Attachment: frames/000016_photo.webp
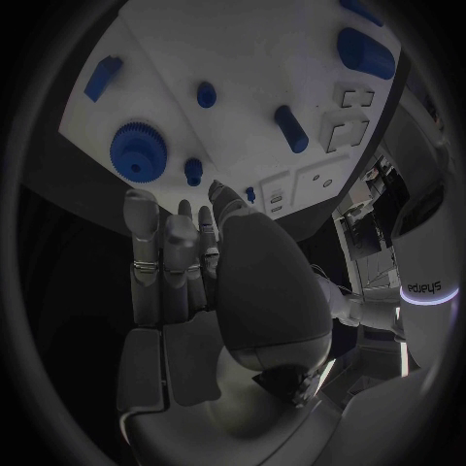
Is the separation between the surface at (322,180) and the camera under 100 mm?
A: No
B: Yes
A
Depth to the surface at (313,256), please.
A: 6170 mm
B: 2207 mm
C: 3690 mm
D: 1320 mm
D
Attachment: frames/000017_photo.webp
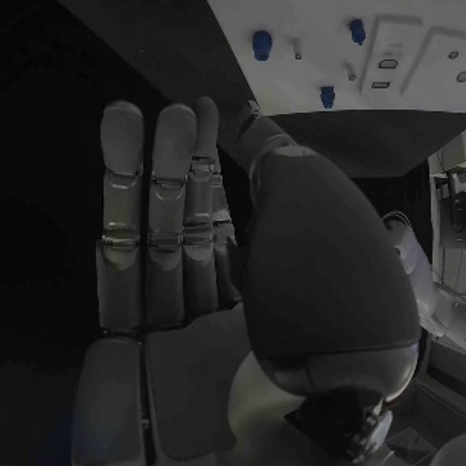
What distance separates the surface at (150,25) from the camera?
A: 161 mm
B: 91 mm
A
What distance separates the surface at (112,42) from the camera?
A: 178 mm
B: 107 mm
A
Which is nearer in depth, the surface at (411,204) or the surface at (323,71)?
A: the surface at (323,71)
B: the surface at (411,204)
A
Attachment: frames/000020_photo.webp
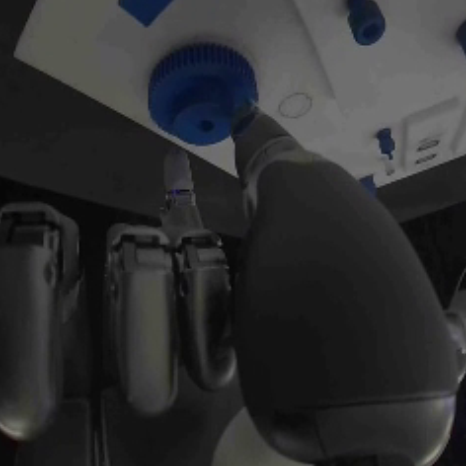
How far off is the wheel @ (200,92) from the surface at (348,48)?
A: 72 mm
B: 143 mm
A
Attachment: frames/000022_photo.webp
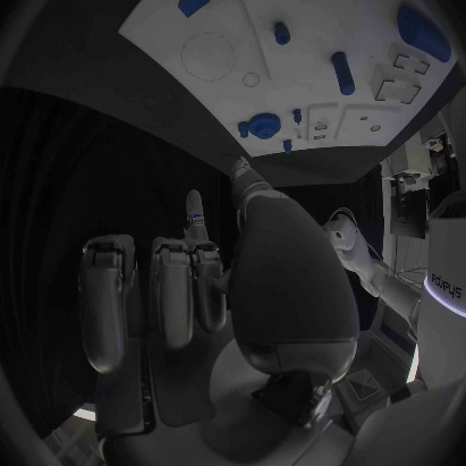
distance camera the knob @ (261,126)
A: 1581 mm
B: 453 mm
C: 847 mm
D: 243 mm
D
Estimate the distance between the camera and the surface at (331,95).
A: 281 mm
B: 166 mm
B
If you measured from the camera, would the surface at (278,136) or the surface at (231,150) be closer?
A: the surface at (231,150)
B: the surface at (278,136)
B
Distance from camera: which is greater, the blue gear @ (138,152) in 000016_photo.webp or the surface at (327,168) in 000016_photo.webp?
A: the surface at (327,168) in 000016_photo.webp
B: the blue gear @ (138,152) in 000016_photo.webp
A
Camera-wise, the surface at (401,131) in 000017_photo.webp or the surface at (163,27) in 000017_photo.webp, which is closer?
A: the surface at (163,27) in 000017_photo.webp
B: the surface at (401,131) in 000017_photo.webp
A
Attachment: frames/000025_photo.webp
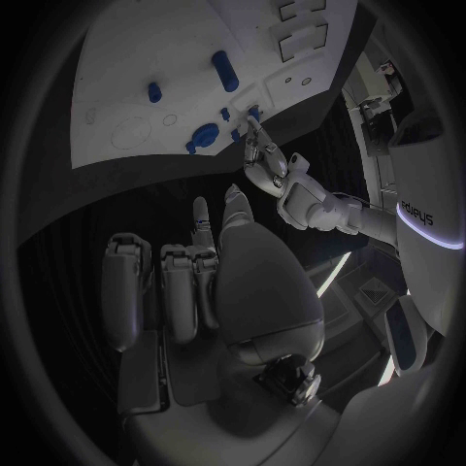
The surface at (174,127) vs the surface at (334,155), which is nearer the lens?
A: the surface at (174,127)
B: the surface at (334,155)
A
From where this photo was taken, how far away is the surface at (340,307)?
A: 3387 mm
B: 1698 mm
B
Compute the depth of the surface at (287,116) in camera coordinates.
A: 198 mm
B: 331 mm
B
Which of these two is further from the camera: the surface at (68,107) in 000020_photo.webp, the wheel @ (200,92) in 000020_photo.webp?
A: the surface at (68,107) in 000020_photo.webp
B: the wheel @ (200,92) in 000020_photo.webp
A
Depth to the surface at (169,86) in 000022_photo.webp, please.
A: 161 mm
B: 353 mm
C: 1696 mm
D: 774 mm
A
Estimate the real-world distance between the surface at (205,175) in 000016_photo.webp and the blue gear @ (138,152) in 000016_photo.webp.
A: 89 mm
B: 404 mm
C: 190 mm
A
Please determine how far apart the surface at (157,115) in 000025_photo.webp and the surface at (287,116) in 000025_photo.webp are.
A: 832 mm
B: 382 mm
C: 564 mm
B
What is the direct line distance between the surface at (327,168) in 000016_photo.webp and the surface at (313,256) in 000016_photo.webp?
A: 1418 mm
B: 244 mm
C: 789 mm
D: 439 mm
A
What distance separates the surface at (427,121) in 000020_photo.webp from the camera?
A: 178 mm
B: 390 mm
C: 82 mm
A
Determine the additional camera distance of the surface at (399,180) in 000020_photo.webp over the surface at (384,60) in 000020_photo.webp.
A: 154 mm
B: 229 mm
B
